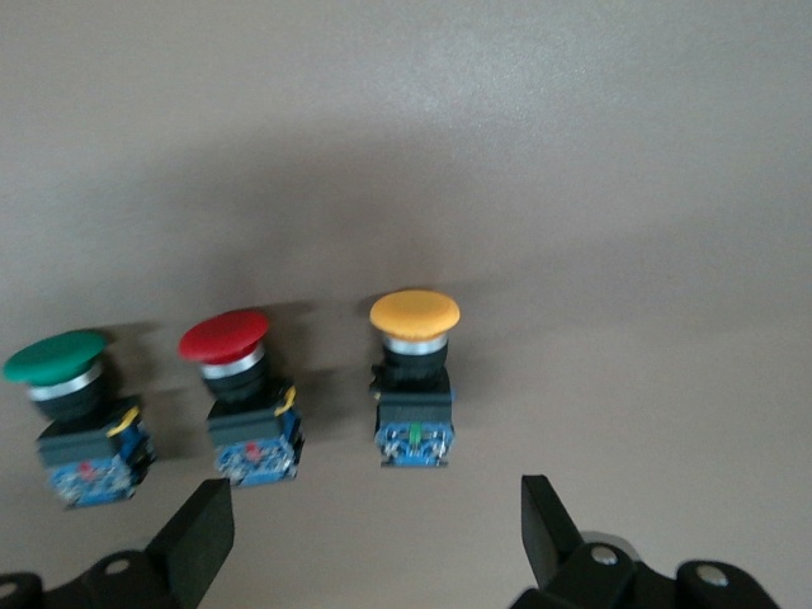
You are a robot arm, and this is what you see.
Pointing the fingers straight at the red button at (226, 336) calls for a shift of 6.8 cm left and 4.1 cm up.
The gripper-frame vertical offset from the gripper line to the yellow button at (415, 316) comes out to 5.0 cm up.
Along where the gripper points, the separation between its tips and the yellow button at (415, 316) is 5.3 cm.
